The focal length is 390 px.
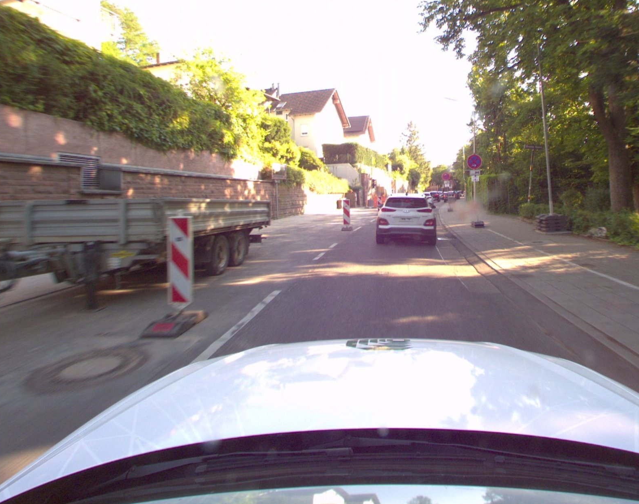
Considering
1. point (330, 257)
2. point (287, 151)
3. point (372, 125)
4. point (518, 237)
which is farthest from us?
point (372, 125)

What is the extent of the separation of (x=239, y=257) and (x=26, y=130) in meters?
6.06

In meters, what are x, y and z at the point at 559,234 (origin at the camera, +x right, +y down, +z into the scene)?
(7.26, -0.47, 11.11)

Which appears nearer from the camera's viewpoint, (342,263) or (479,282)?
(479,282)

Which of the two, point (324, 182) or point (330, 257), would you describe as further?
point (324, 182)

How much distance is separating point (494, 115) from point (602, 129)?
15869 millimetres

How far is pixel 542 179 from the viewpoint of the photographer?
23.3 metres

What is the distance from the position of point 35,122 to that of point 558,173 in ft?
97.5

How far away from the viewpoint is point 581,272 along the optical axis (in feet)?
20.4

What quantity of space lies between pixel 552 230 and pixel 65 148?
14049 mm

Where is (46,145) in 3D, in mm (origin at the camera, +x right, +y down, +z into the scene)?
(-6777, -2714, 10651)

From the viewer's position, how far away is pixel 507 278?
6.52 meters

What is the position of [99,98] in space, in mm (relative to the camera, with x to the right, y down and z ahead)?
(-6347, -4458, 11949)

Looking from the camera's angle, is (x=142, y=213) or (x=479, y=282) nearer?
(x=142, y=213)

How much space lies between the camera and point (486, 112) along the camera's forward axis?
24134 millimetres

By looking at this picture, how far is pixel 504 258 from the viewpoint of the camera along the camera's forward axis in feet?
26.8

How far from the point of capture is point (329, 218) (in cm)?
2530

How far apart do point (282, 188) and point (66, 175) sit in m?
16.2

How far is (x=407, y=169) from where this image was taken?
2683 inches

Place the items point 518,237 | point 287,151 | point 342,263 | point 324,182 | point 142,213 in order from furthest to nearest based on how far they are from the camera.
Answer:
point 287,151, point 324,182, point 518,237, point 342,263, point 142,213

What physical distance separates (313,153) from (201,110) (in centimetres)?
2819

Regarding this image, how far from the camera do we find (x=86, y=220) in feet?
19.8

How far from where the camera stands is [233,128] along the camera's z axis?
69.8 feet
